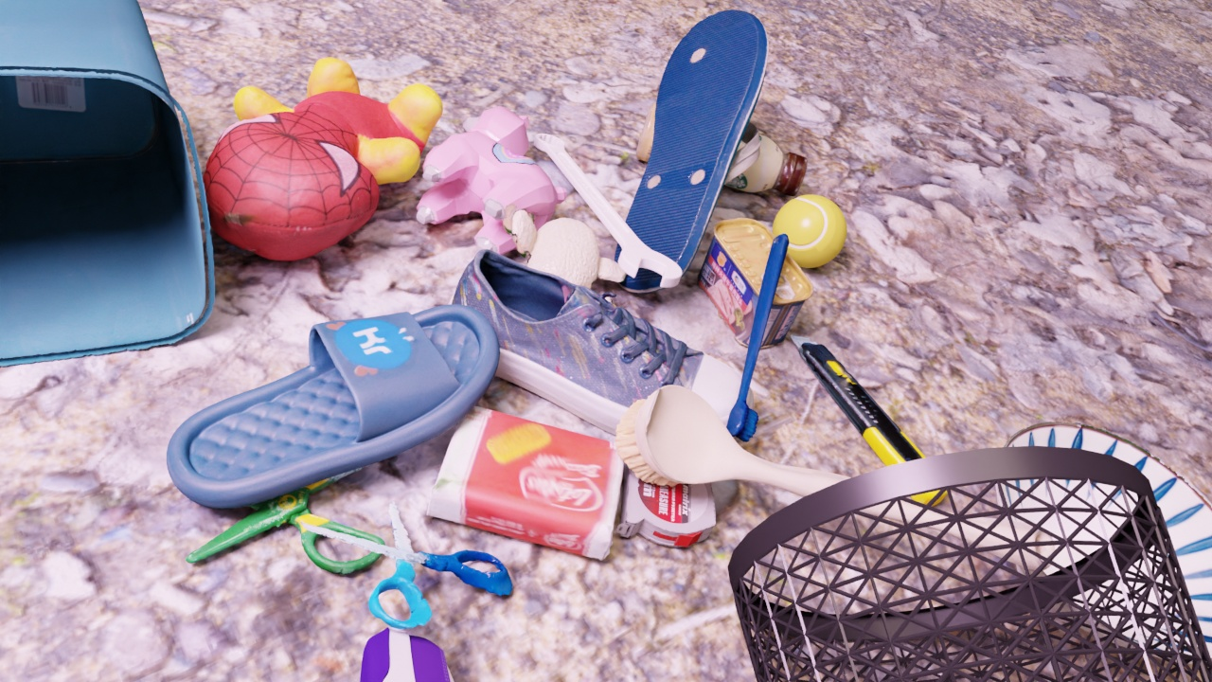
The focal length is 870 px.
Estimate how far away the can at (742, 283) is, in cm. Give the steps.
Edges: (714, 227), (793, 323)
Physical size across the view ≈ 10.2 cm
Apparent size = √((793 − 714)² + (323 − 227)²) = 124 px
Distance = focal length × physical size ÷ apparent size = 870 × 10.2 ÷ 124 = 71.6 cm
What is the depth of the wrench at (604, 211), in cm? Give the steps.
Edges: (533, 138), (672, 287)
Physical size across the view ≈ 17.4 cm
Apparent size = √((672 − 533)² + (287 − 138)²) = 204 px
Distance = focal length × physical size ÷ apparent size = 870 × 17.4 ÷ 204 = 74.2 cm
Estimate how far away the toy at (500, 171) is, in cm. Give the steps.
Edges: (418, 221), (529, 140)
Physical size across the view ≈ 11.7 cm
Apparent size = √((529 − 418)² + (221 − 140)²) = 137 px
Distance = focal length × physical size ÷ apparent size = 870 × 11.7 ÷ 137 = 74.3 cm
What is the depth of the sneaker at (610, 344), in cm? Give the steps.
Edges: (457, 286), (726, 421)
Physical size across the view ≈ 21.3 cm
Apparent size = √((726 − 457)² + (421 − 286)²) = 301 px
Distance = focal length × physical size ÷ apparent size = 870 × 21.3 ÷ 301 = 61.6 cm
